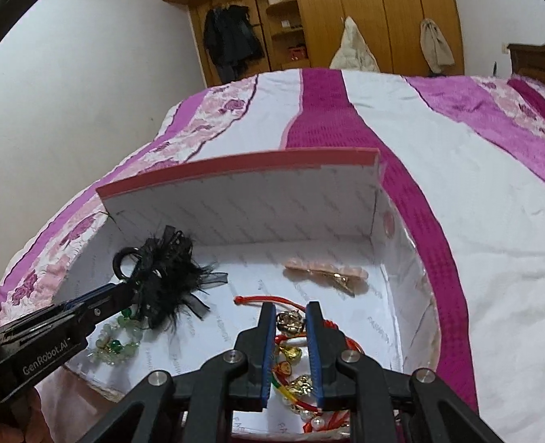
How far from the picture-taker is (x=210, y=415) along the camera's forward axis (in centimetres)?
4.8

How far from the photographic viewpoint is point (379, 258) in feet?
0.587

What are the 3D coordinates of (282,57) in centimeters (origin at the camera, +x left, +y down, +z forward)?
(-7.5, -189.3, 239.5)

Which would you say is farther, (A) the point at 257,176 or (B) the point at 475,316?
(A) the point at 257,176

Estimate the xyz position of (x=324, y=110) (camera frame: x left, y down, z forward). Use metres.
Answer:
(-0.159, -0.360, 0.729)

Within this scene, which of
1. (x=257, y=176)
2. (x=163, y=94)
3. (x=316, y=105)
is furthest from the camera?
(x=163, y=94)

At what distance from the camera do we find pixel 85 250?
0.648 feet

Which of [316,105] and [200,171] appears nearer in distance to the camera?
[200,171]

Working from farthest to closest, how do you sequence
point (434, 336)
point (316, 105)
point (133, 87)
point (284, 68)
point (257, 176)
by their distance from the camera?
point (284, 68)
point (133, 87)
point (316, 105)
point (257, 176)
point (434, 336)

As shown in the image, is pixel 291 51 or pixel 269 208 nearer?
pixel 269 208

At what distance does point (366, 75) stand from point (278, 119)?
568 millimetres

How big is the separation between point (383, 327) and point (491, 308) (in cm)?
8.3

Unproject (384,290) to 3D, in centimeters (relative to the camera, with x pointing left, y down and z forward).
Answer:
(-7.9, 4.8, 15.7)

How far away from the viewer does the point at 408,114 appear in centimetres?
57.6

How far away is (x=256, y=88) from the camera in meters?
0.974

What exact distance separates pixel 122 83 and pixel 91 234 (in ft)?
6.600

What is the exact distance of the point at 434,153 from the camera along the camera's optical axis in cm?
32.3

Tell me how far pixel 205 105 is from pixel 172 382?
3.705ft

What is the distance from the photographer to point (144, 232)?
0.244m

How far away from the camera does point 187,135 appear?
29.89 inches

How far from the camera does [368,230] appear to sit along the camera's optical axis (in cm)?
19.8

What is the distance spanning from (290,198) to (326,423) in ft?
0.513

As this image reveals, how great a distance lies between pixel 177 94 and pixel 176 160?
2.350 metres
